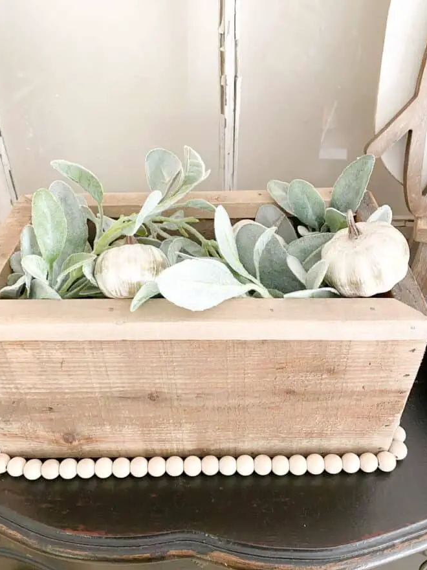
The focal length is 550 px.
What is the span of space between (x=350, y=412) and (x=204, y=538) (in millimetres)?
136

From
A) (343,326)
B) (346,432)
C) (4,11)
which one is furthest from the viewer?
(4,11)

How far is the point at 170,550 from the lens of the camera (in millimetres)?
390

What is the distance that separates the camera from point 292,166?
0.66 metres

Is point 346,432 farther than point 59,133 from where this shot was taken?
No

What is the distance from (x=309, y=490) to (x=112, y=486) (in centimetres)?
15

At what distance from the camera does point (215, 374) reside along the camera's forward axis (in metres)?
0.37

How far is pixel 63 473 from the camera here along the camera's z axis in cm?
41

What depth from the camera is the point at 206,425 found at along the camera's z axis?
0.40m

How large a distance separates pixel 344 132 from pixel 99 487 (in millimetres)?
458

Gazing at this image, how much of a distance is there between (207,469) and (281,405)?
8 centimetres

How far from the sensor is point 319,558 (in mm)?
380

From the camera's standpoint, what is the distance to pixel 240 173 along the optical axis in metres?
0.67

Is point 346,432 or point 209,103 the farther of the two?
point 209,103

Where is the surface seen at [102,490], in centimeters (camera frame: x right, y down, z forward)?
(-8, 15, 41)

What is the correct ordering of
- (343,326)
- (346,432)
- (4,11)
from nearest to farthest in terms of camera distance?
1. (343,326)
2. (346,432)
3. (4,11)

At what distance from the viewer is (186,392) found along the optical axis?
0.38 meters

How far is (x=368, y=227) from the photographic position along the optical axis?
0.37m

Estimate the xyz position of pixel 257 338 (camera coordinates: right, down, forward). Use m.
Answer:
(0.03, 0.03, 0.35)

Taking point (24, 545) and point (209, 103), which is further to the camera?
point (209, 103)

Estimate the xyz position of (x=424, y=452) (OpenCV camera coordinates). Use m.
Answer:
(0.16, 0.13, 0.43)

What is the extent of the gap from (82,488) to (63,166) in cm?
24

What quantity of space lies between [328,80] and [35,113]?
333 mm
